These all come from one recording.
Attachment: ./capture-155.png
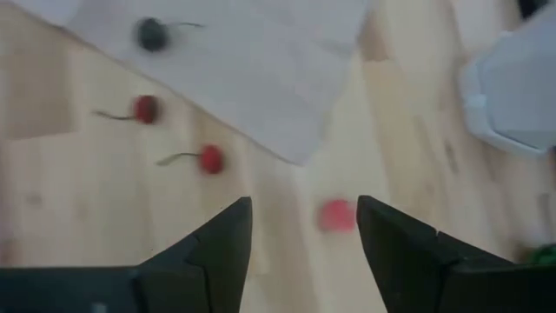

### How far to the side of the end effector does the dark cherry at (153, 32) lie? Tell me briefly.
11.3 centimeters left, more or less.

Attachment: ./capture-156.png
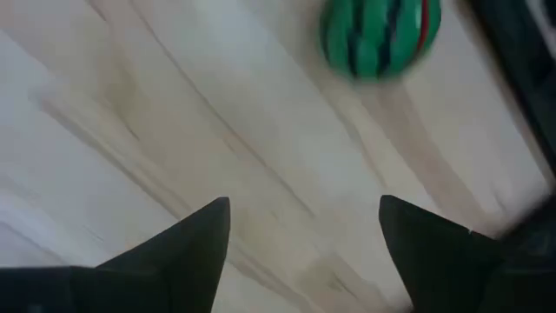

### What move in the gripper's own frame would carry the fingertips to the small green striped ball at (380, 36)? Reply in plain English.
To get to the small green striped ball at (380, 36): 4.1 centimeters right, 6.3 centimeters up and 6.0 centimeters forward.

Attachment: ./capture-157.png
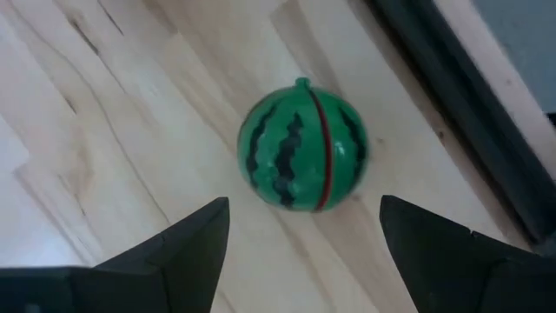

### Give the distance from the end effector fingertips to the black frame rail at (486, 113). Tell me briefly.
Looks like 11.2 centimeters.

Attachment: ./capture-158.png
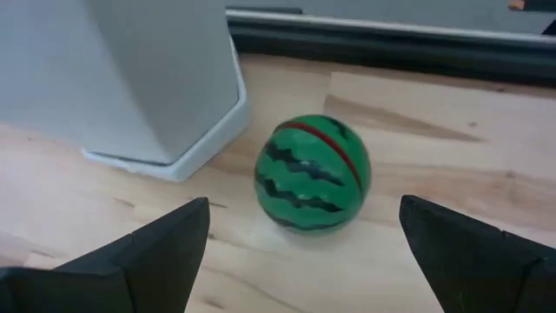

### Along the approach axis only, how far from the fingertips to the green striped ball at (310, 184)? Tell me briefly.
2.6 centimeters forward.

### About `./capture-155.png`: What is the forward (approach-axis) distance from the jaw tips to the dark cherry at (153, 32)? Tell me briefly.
Approximately 15.3 centimeters.

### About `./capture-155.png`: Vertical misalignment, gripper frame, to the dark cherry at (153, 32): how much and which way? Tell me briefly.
You need 7.1 centimeters up.

